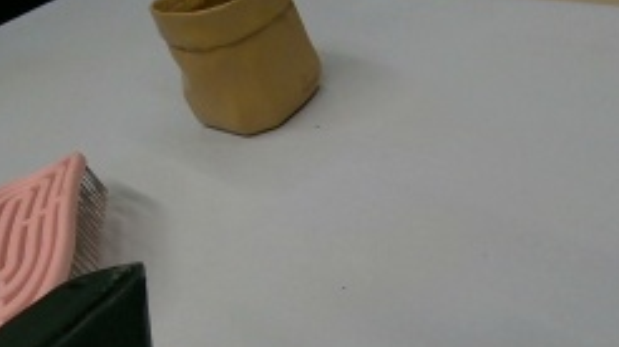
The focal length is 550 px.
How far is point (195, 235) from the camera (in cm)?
27.0
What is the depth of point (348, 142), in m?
0.303
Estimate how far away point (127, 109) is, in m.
0.377
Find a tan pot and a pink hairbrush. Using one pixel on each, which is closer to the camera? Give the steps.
Tan pot: pixel (242, 49), depth ≈ 28.8 cm
Pink hairbrush: pixel (16, 245), depth ≈ 23.4 cm
Depths: 23.4 < 28.8
Answer: pink hairbrush
